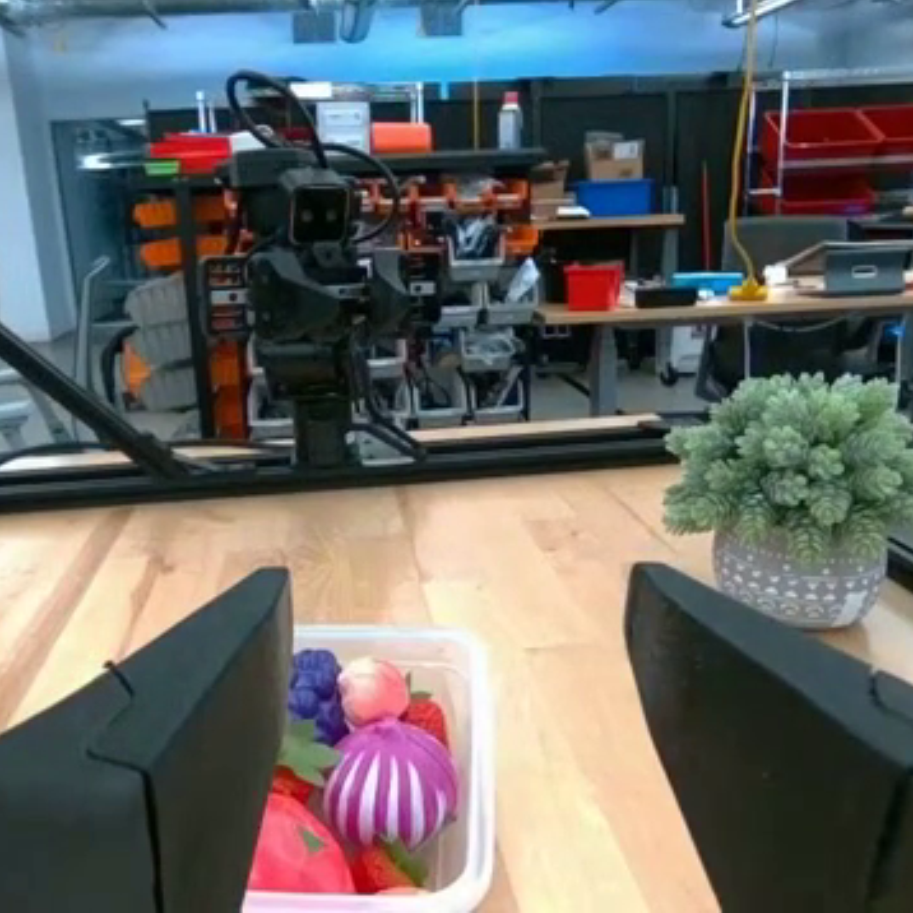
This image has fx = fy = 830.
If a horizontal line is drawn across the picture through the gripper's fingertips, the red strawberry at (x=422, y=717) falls below it.
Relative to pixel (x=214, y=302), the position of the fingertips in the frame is lower.
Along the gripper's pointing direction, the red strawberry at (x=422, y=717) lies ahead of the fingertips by 7.9 inches.
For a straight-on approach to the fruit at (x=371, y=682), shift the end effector 0.6 inches left and 6.2 inches down.
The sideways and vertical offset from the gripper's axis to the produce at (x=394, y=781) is 0.2 inches left and 6.6 inches down.
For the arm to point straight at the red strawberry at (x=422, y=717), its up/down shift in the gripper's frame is 6.9 inches down.
